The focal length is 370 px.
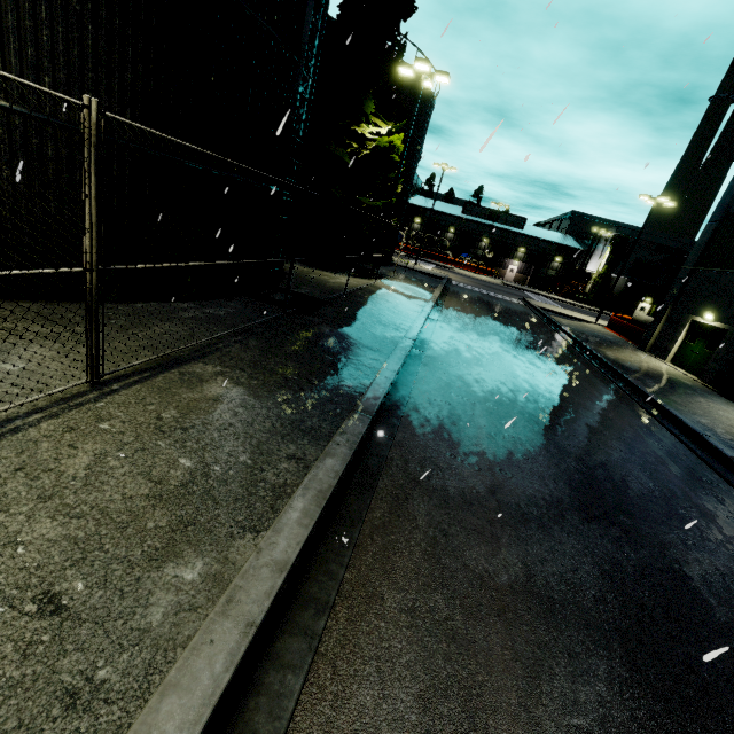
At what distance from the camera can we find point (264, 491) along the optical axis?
416 cm

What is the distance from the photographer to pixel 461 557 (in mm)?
3793

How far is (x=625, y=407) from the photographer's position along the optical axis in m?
10.5

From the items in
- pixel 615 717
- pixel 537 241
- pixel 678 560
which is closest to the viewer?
pixel 615 717

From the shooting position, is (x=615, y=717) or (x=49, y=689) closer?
(x=49, y=689)

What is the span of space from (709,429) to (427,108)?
26.0 m

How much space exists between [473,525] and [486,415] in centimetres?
341

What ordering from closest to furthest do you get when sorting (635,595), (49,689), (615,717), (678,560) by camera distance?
(49,689), (615,717), (635,595), (678,560)

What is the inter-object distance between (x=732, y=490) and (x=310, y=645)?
345 inches

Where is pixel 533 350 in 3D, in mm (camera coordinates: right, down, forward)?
(6643, -662, 14609)

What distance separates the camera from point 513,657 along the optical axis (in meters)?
2.97

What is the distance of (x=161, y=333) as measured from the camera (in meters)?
6.66

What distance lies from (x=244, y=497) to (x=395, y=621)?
197 centimetres

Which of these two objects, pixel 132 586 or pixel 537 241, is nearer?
pixel 132 586

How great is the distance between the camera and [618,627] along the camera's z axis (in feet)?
11.5

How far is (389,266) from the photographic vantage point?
99.2 ft

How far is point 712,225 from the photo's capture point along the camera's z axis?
19797 millimetres

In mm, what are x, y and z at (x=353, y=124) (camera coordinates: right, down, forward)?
(-672, -12362, 18703)

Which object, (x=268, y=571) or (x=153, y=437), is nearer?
(x=268, y=571)

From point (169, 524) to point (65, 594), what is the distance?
0.85 metres

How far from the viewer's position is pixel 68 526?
301cm

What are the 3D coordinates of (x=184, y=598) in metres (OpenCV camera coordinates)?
(-1.45, 1.83, 2.91)

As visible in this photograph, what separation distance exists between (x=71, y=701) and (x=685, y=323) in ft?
85.3
